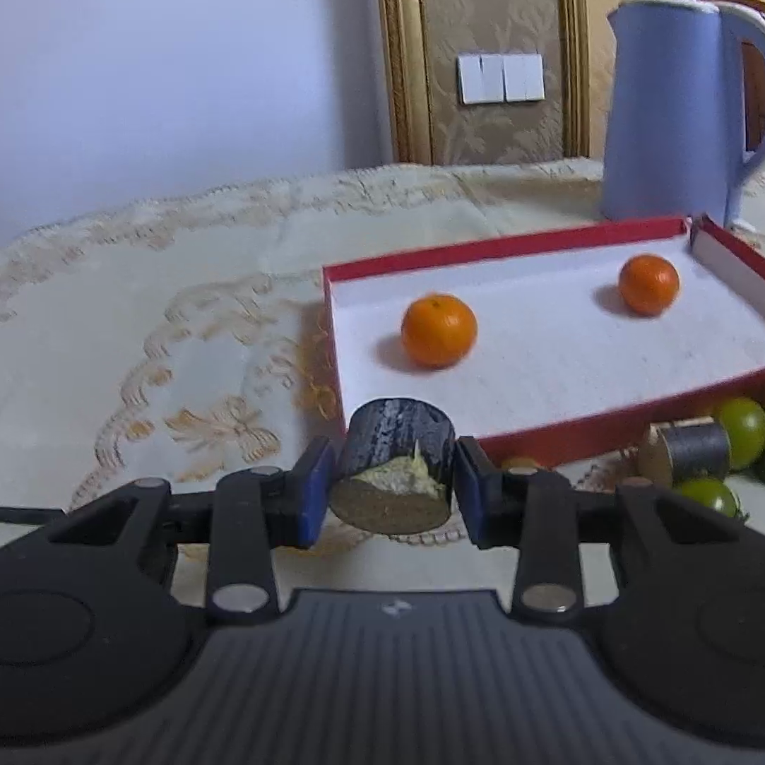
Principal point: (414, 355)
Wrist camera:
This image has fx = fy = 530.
What would the coordinates of the blue kettle be in the camera's reference frame (x right, y down, z forward), in mm?
(257, -150, 416)
Estimate where the small round orange mandarin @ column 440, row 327 is relative to the camera in 3D, returning x, y, z in mm with axes x right, y down, z forward.
(25, 5, 294)
